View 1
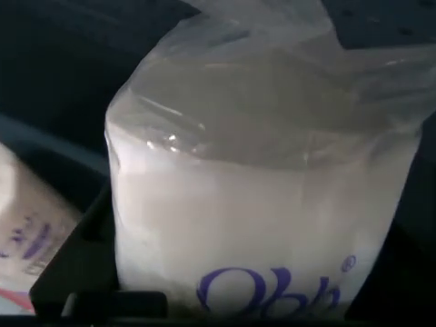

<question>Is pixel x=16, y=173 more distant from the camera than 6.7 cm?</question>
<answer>yes</answer>
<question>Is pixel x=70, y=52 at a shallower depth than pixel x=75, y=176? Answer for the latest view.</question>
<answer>no</answer>
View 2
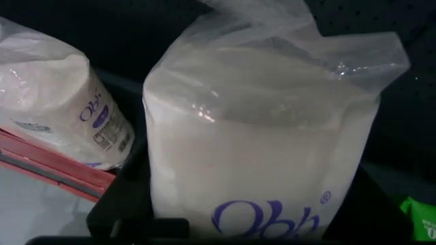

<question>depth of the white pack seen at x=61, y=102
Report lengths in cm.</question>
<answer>Depth: 16.1 cm.</answer>
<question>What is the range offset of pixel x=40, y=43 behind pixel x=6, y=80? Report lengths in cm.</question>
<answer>Depth difference is 2.8 cm.</answer>
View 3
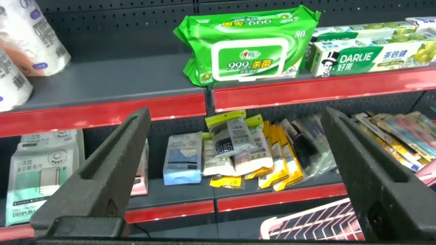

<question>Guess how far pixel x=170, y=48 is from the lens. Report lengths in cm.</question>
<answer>50.6 cm from the camera.</answer>
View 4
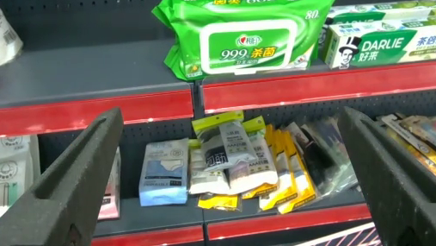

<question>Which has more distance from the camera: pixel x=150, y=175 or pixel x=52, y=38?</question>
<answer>That would be pixel x=150, y=175.</answer>
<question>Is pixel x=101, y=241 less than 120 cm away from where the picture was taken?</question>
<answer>yes</answer>
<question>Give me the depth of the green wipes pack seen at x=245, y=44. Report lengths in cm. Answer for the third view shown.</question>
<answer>It's roughly 33.8 cm from the lens.</answer>
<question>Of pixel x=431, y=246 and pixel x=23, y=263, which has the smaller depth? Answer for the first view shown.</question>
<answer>Should be pixel x=23, y=263.</answer>
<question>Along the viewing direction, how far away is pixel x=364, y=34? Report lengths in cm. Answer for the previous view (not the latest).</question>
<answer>42.1 cm.</answer>
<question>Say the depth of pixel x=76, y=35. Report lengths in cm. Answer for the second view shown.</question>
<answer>41.0 cm from the camera.</answer>
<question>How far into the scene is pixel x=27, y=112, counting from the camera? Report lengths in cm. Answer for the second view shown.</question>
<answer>Approximately 15.3 cm.</answer>
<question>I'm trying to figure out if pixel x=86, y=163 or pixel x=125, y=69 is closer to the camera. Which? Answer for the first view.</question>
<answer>I'd say pixel x=86, y=163.</answer>
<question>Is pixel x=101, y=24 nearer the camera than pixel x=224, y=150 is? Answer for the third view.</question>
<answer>yes</answer>
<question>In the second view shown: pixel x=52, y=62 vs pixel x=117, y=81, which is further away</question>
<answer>Looks like pixel x=117, y=81.</answer>
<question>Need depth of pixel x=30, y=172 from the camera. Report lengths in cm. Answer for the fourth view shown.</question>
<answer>That's 69.1 cm.</answer>
